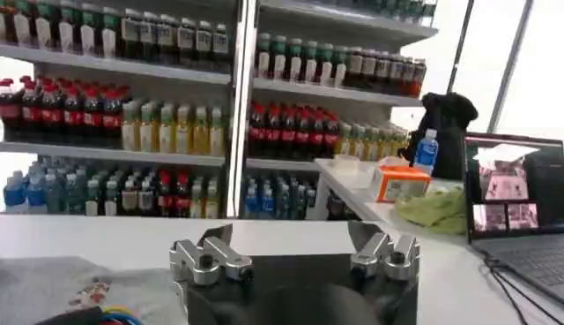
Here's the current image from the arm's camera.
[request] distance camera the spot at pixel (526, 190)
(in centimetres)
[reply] I'd say 68.9 cm.
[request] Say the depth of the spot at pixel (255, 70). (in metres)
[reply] Estimated at 1.284 m.
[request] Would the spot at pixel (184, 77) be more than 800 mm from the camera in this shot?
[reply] Yes.
